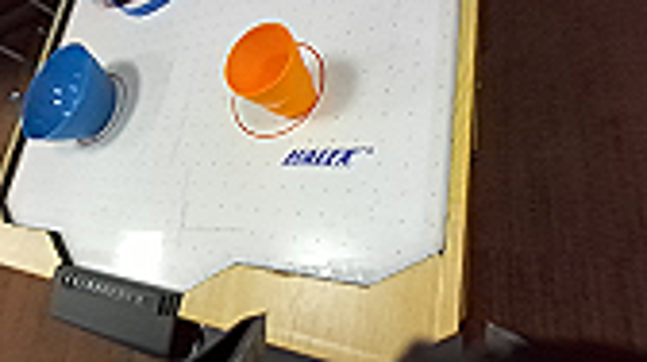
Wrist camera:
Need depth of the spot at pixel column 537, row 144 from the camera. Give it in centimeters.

95.7cm, roughly.

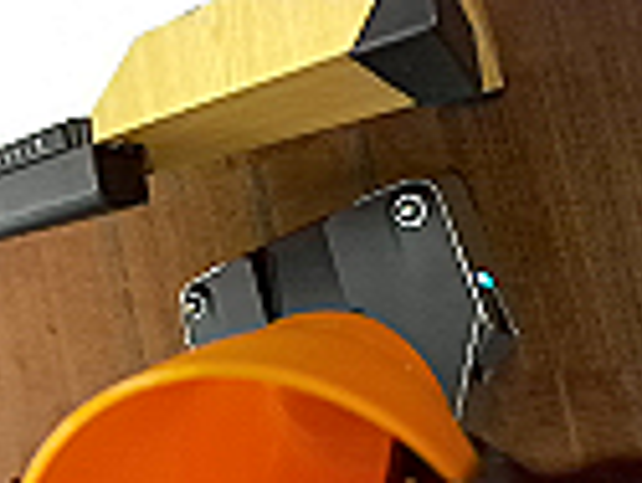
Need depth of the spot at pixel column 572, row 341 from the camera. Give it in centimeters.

90.2cm, roughly.

